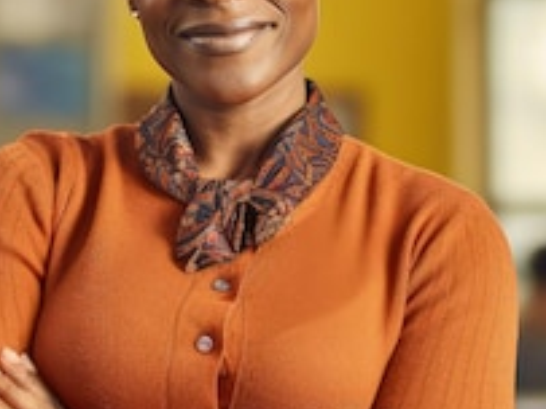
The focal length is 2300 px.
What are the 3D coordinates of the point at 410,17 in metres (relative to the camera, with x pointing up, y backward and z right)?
(0.71, -8.69, 0.52)

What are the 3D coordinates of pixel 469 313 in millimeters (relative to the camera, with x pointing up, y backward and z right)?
(-81, -1718, 146)

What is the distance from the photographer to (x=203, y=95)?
1.72 meters

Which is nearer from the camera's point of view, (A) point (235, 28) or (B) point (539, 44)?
(A) point (235, 28)

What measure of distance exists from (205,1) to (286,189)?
16cm

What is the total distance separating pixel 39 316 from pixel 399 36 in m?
7.01

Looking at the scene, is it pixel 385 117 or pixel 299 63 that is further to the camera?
pixel 385 117

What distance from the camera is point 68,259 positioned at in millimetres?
1745

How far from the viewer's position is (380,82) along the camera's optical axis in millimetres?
8708

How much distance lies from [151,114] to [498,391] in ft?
1.12

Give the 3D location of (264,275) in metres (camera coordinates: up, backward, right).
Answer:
(-0.05, -1.69, -0.01)

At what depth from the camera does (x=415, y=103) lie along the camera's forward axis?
28.6 ft

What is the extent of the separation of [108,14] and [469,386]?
712 cm

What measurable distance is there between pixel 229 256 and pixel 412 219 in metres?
0.14

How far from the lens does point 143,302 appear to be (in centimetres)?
168

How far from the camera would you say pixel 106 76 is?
28.6 feet

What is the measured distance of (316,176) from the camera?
173 cm

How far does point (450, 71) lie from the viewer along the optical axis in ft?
28.5

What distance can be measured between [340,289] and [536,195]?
709 centimetres

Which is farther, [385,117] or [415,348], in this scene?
[385,117]

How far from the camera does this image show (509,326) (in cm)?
176
